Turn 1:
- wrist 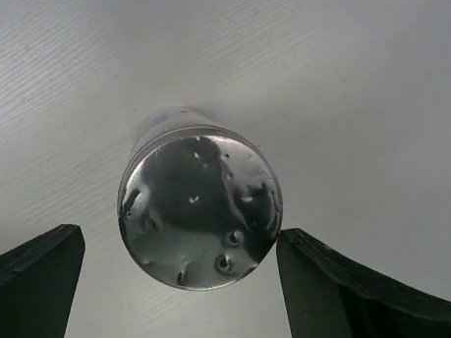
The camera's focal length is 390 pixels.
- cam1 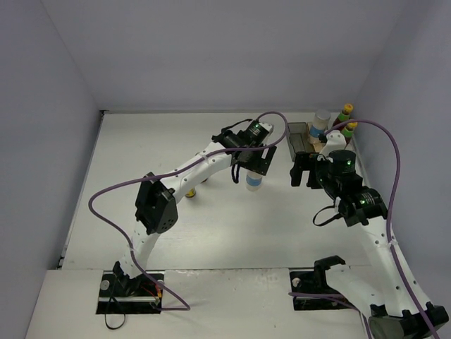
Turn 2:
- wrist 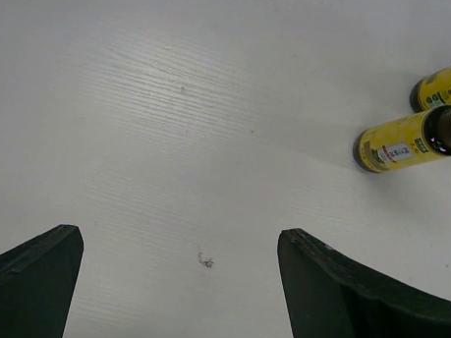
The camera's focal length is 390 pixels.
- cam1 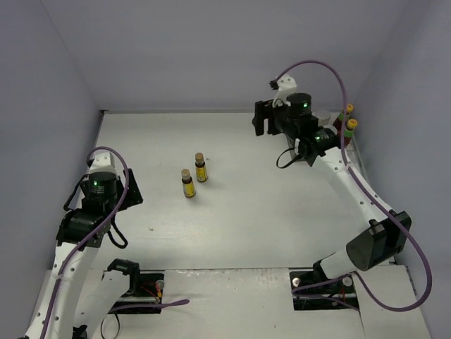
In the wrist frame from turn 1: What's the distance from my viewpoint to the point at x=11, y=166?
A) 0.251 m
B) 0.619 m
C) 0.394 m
A)
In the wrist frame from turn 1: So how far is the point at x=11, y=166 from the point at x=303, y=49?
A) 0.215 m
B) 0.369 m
A)
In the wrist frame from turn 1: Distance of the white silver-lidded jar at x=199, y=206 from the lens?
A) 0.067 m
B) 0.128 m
B)
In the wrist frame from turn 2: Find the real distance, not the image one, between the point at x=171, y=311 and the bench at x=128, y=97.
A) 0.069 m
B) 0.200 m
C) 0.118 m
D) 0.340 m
B)
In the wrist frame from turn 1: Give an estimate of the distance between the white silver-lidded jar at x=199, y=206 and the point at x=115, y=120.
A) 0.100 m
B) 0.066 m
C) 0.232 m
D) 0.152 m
D)
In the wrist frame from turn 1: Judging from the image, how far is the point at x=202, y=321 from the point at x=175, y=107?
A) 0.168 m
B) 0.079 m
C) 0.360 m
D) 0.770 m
A)
